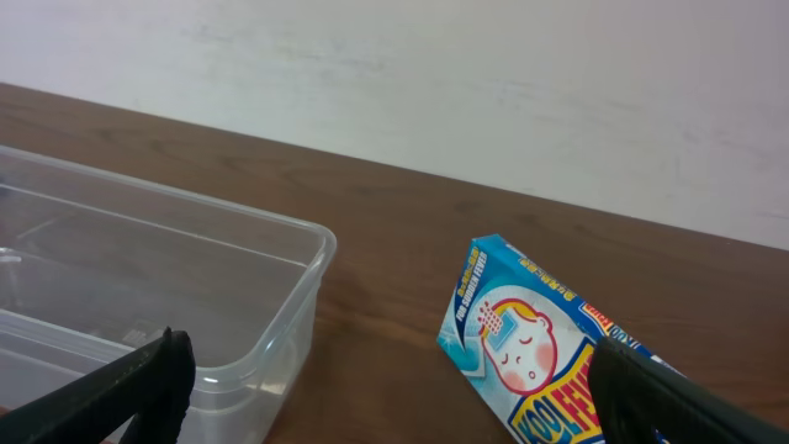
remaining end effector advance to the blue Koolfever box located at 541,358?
4.4 in in the pointing direction.
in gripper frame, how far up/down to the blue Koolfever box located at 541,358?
It's 4.1 in down.
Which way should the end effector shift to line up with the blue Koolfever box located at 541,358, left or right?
Right, I think.
